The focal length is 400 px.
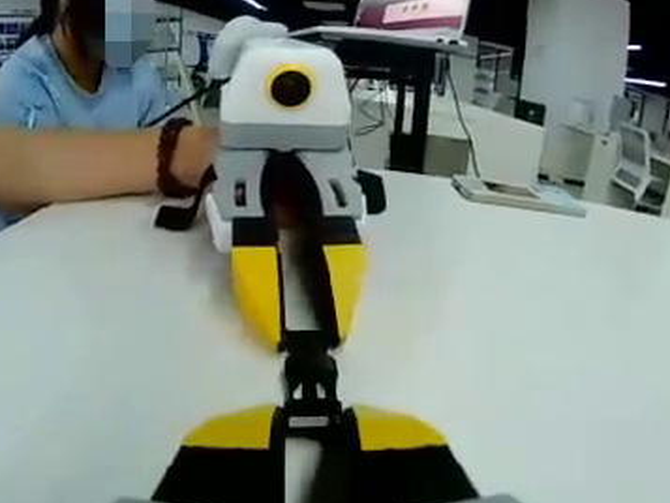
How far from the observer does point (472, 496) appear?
2.65 inches

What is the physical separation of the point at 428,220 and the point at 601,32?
15.753ft

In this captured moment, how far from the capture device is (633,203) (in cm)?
254.0

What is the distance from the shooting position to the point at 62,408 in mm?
115

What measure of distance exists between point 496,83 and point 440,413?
224.09 inches

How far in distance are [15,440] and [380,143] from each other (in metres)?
1.780

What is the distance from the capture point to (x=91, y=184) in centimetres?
30.5

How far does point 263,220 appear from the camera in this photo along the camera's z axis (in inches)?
7.72

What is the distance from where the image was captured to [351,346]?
0.175 meters

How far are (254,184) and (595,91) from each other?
4728 mm

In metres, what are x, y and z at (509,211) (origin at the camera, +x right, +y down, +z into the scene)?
(0.185, -0.041, 0.388)

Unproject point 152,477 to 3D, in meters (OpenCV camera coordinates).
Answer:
(-0.056, 0.072, 0.100)

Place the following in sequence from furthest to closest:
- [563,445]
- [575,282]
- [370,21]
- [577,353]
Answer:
[370,21]
[575,282]
[577,353]
[563,445]

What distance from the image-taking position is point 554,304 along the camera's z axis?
0.219m

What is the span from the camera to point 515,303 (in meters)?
0.219

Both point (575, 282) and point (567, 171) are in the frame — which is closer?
point (575, 282)

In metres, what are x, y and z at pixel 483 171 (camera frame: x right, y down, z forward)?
(0.719, -0.379, 1.790)

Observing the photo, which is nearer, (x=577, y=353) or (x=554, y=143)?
(x=577, y=353)

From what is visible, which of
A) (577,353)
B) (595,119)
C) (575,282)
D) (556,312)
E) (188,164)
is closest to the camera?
(577,353)

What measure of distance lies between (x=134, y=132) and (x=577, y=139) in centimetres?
458.1

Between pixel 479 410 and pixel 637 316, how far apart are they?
0.162 metres

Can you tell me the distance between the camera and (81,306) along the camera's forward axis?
0.175 meters

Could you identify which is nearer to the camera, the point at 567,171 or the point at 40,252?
the point at 40,252
